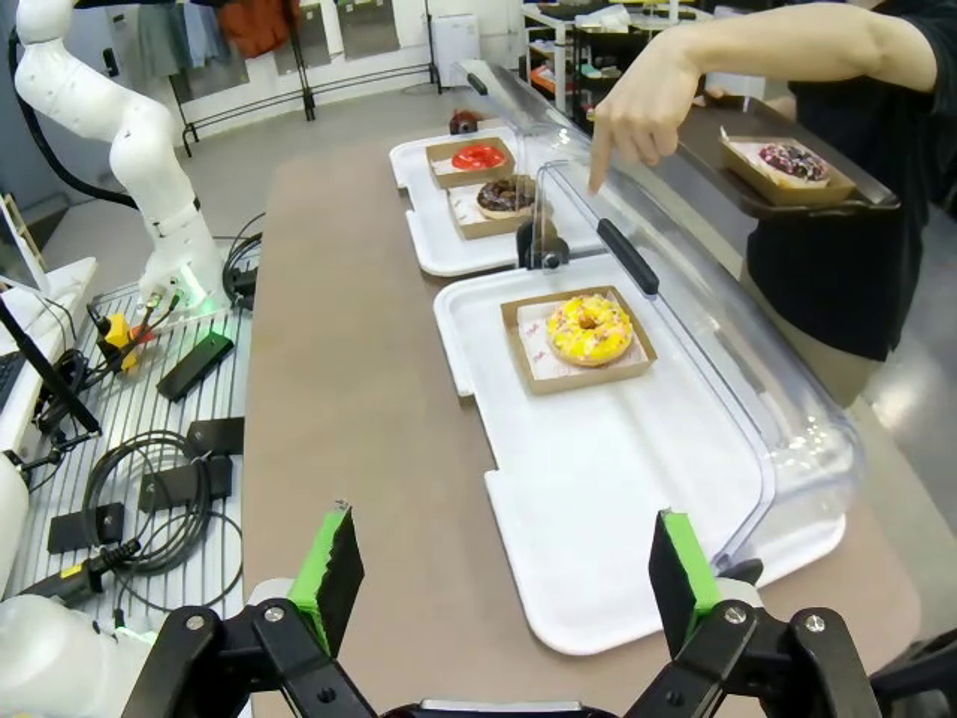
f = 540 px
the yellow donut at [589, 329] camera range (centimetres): 57.7
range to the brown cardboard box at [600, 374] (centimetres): 55.7
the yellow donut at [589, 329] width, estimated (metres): 0.092
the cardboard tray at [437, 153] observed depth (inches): 37.8
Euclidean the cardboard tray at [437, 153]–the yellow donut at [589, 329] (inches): 22.2
